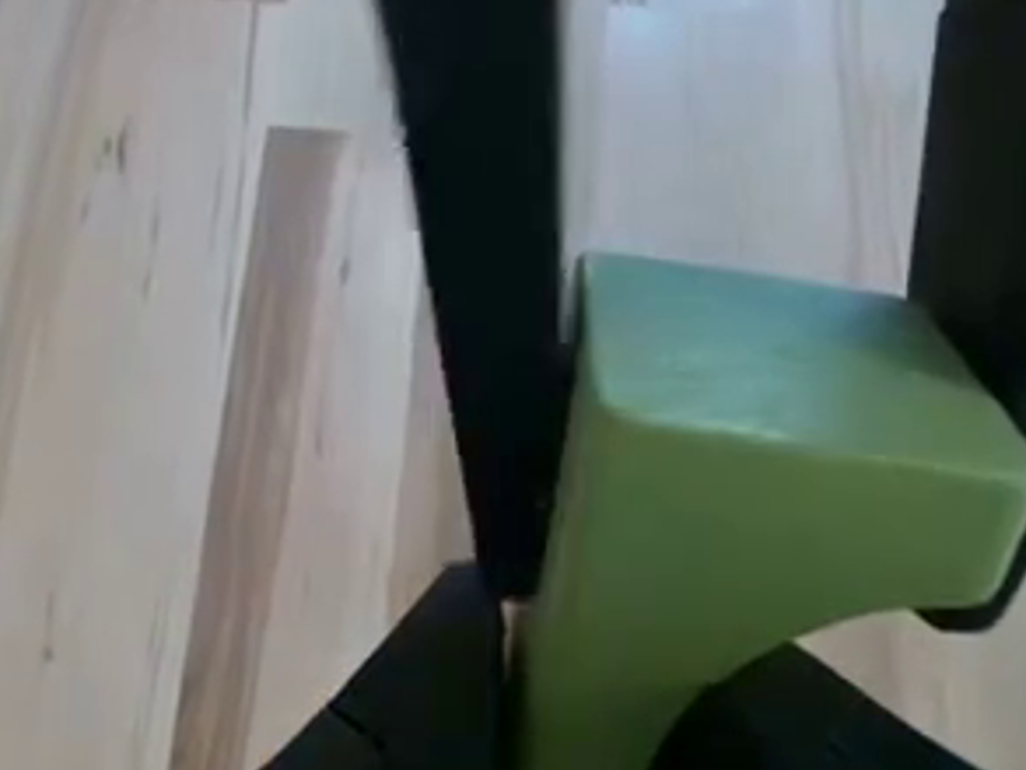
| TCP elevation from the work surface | 5.8 inches. |
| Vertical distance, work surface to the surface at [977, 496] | 7.3 inches. |
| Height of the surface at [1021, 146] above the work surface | 7.2 inches. |
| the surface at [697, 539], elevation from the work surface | 7.2 inches. |
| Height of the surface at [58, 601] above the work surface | 0.0 inches. |
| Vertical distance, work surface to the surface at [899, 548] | 7.2 inches. |
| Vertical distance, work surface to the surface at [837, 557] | 7.1 inches. |
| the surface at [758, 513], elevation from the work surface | 7.2 inches. |
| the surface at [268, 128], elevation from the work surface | 0.0 inches. |
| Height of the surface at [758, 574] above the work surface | 7.1 inches. |
